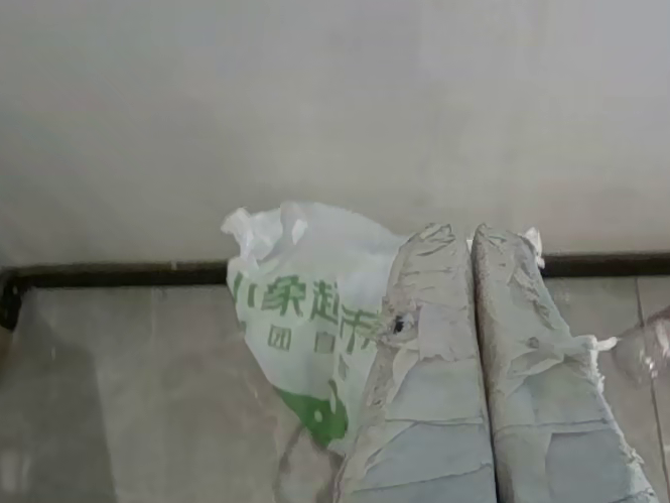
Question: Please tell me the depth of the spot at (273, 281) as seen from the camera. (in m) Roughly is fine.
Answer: 0.61 meters.

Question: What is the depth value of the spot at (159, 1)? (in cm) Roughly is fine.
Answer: 51 centimeters.

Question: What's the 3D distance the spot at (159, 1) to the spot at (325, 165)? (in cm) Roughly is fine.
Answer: 22 centimeters.

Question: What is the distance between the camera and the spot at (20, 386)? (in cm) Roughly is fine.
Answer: 85 centimeters.

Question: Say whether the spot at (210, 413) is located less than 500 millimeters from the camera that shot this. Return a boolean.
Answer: False

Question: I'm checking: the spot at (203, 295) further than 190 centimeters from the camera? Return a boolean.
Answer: False

